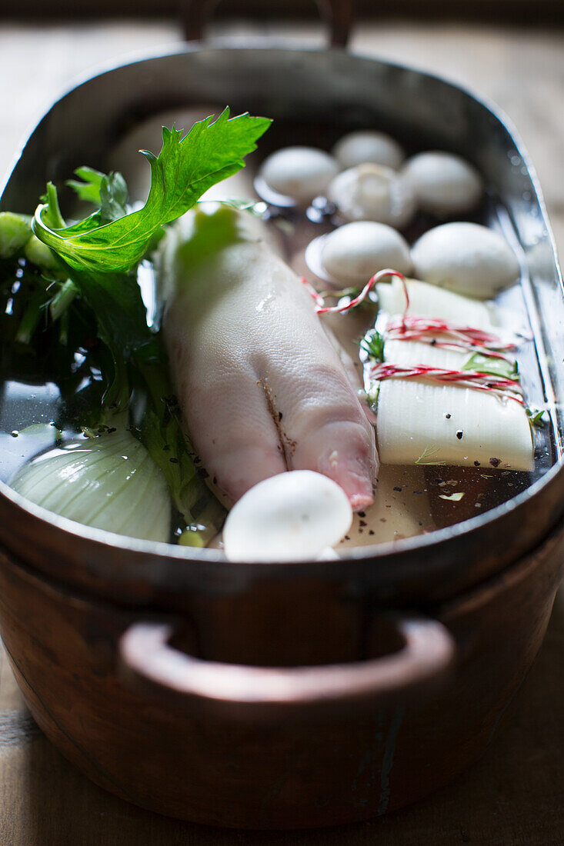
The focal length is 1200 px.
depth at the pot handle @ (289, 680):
36.3 cm
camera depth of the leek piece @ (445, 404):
49.2 cm
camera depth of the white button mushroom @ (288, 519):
40.5 cm
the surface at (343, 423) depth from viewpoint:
46.8 cm
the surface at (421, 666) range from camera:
36.7 cm
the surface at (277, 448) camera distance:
46.9 cm
